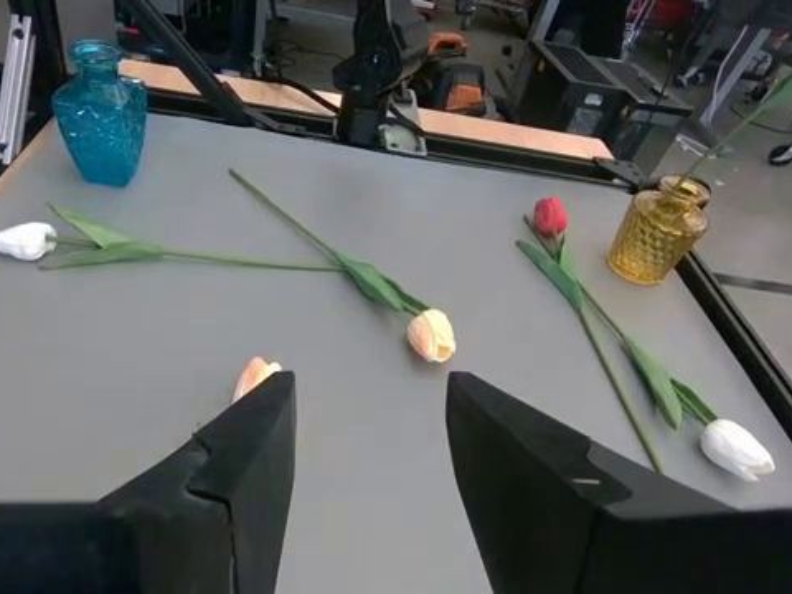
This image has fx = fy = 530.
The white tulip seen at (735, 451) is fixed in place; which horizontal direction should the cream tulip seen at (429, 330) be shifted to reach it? right
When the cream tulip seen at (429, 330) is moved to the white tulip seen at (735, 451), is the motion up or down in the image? down
